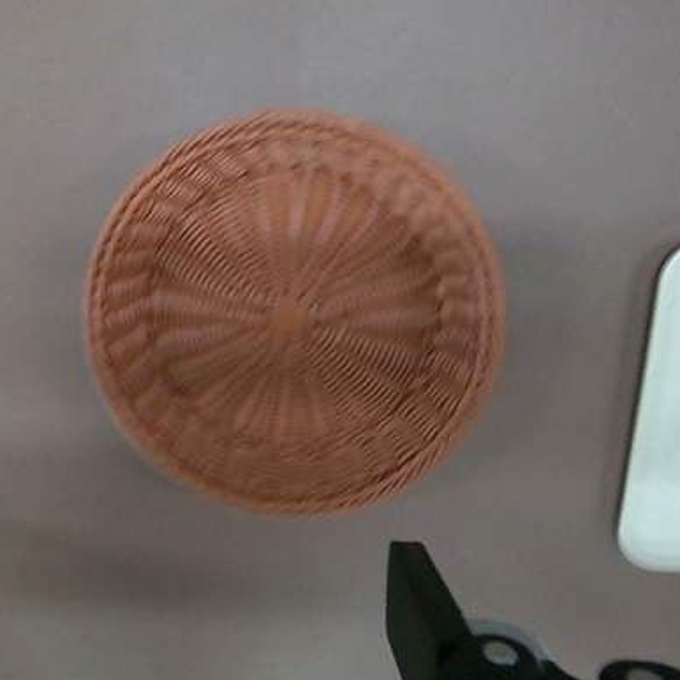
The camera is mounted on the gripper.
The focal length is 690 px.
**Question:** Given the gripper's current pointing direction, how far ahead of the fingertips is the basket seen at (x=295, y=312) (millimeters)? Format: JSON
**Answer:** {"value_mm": 360}

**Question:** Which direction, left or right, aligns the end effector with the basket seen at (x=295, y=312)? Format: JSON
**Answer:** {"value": "right"}

